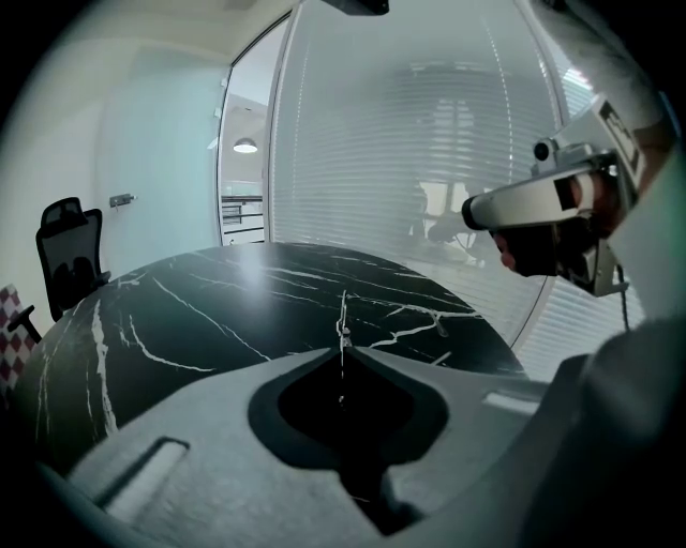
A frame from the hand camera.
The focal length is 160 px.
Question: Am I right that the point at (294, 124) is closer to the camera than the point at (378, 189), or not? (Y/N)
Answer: N

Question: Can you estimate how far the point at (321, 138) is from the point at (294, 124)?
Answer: 0.195 m

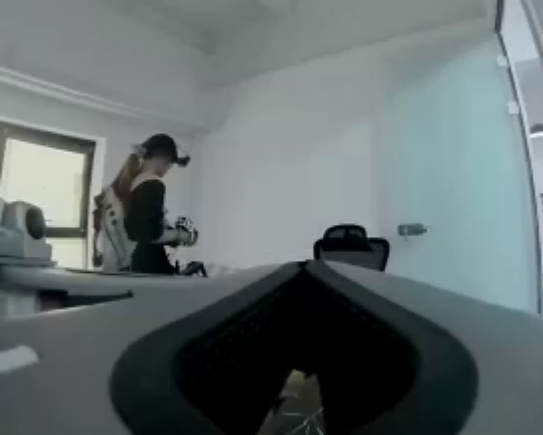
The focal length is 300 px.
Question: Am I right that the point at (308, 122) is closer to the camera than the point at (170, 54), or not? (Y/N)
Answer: Y

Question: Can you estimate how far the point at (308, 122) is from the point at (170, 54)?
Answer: 1.776 m

